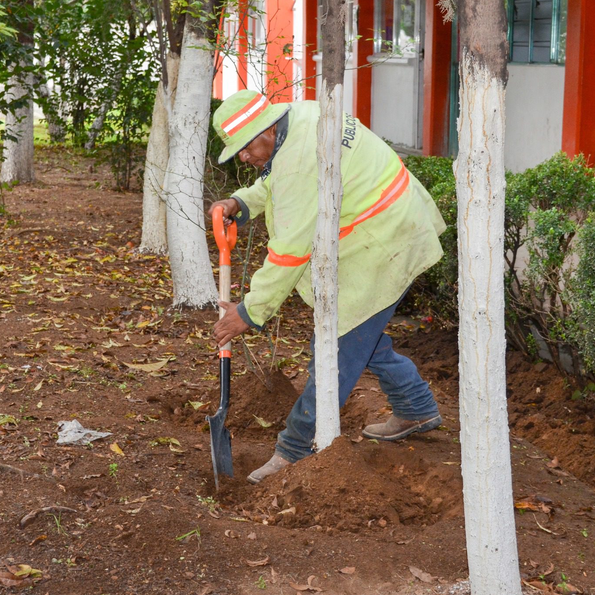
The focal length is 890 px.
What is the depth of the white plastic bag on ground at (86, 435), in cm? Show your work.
Edges: (57, 433), (112, 434)
Actual size ≈ 26.8 cm
Size in the image = √((112 − 57)² + (434 − 433)²) = 55 px
Distance from the camera = focal length × actual size / size in the image = 890 × 26.8 / 55 = 433.7 cm
